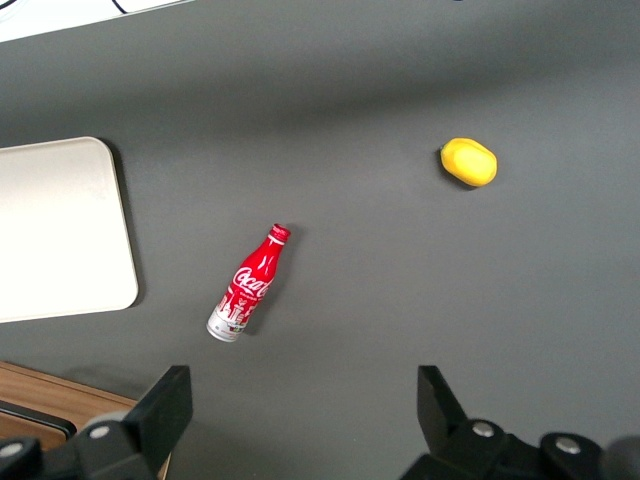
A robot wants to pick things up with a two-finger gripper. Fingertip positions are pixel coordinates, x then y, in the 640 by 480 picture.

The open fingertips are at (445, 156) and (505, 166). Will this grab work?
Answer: No

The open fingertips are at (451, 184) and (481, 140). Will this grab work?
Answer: Yes

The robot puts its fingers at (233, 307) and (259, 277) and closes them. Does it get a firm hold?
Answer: No

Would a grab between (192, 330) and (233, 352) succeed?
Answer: No

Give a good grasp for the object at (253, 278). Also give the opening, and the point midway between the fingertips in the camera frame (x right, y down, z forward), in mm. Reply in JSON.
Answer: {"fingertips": [[231, 269], [273, 293]], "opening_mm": 73, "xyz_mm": [-110, 63, 592]}

